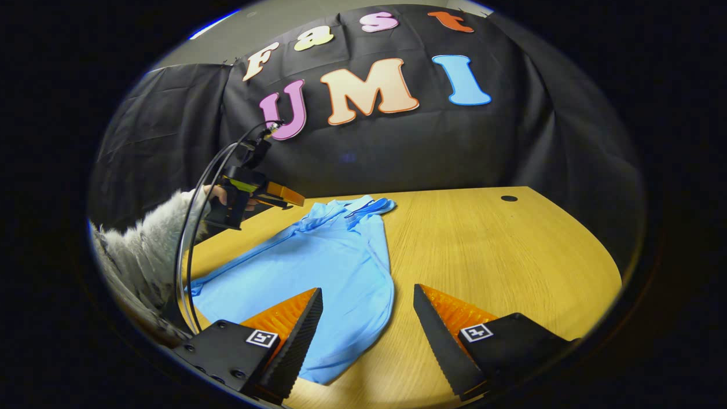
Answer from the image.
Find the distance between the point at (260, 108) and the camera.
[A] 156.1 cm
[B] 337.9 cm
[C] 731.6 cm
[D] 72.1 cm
D
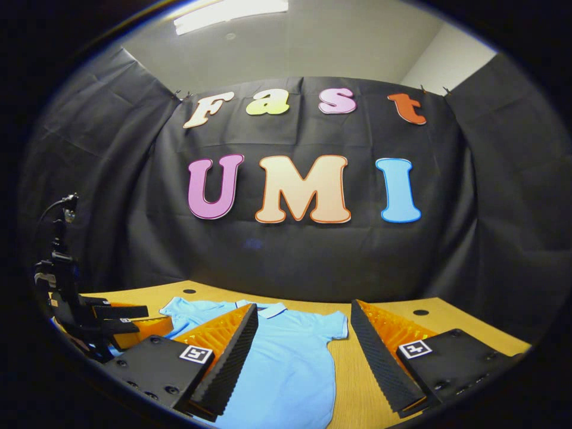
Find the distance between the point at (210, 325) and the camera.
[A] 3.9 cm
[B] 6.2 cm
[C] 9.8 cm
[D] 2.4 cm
C
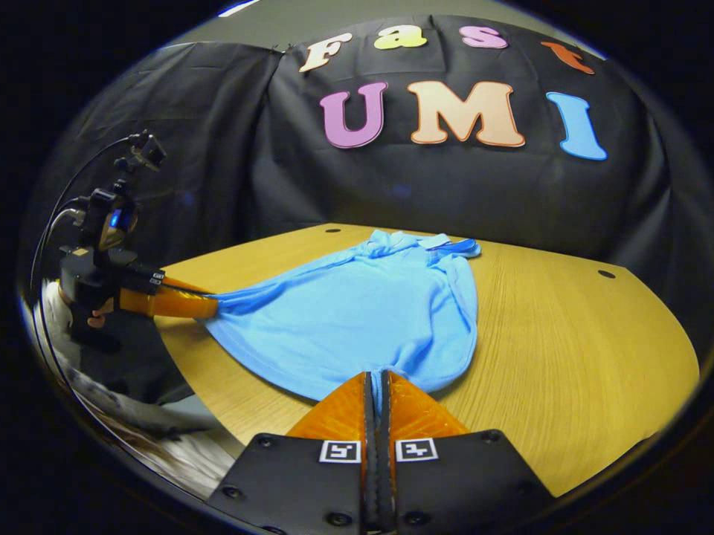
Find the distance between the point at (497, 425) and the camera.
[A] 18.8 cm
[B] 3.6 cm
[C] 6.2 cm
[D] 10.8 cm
D
